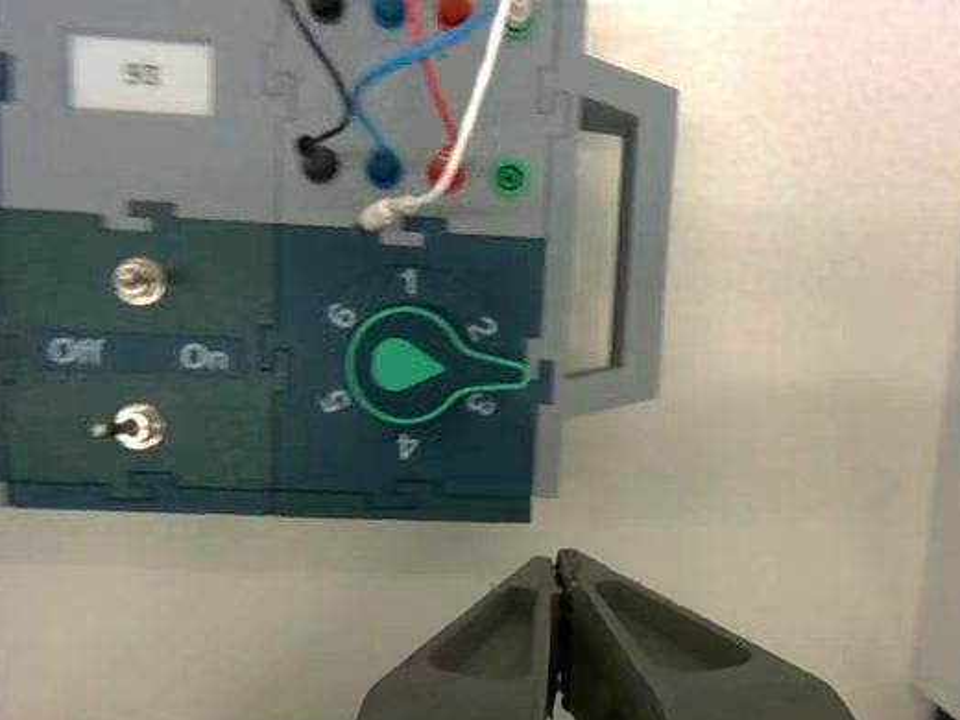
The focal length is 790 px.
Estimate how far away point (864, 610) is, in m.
0.417
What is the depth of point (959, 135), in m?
0.390
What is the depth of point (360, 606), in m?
0.397
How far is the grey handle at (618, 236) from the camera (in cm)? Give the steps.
True size ≈ 12.5 cm
Edges: (608, 406), (629, 72)
Size in pixels = √((629 − 608)² + (406 − 72)²) = 335 px
Depth = focal length × true size ÷ size in pixels = 790 × 12.5 ÷ 335 = 29.5 cm
